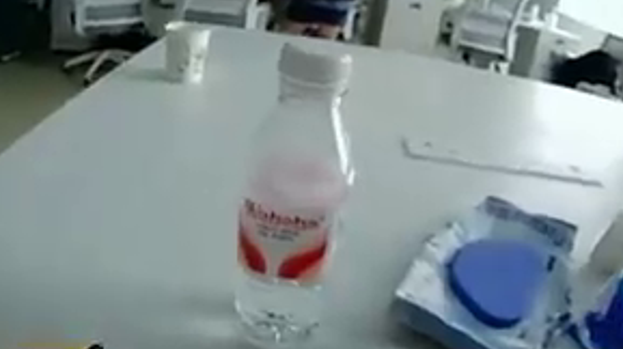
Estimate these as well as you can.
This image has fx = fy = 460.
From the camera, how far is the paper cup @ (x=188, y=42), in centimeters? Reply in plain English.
The camera sees the paper cup @ (x=188, y=42) at a depth of 62.0 centimeters.

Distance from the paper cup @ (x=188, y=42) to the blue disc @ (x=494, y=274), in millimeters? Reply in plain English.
The direct distance between the blue disc @ (x=494, y=274) and the paper cup @ (x=188, y=42) works out to 516 millimeters.

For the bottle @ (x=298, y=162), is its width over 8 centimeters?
No.

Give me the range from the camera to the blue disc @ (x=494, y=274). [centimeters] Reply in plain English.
The blue disc @ (x=494, y=274) is at a depth of 34.2 centimeters.

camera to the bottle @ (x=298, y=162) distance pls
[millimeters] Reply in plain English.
The bottle @ (x=298, y=162) sits 204 millimeters from the camera.

